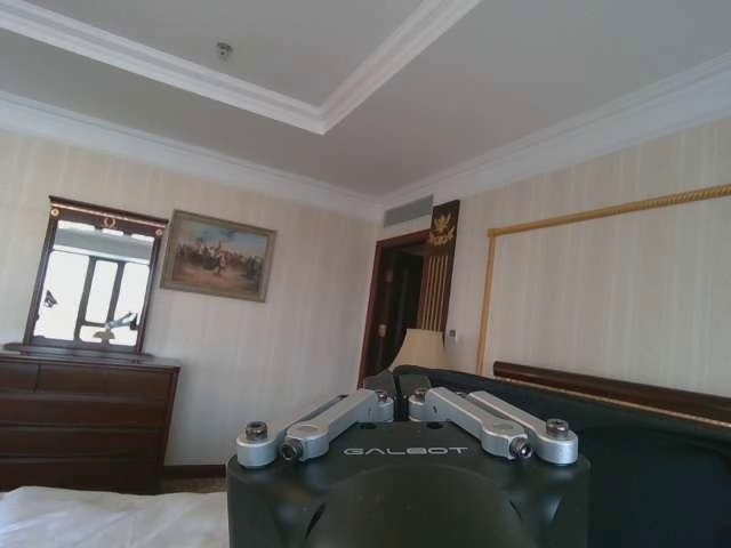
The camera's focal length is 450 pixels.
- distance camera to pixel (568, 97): 2.13 meters
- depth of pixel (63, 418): 2.56 meters
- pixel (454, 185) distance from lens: 3.19 meters
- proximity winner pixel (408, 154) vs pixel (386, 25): Pixel (386, 25)
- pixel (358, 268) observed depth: 4.03 meters
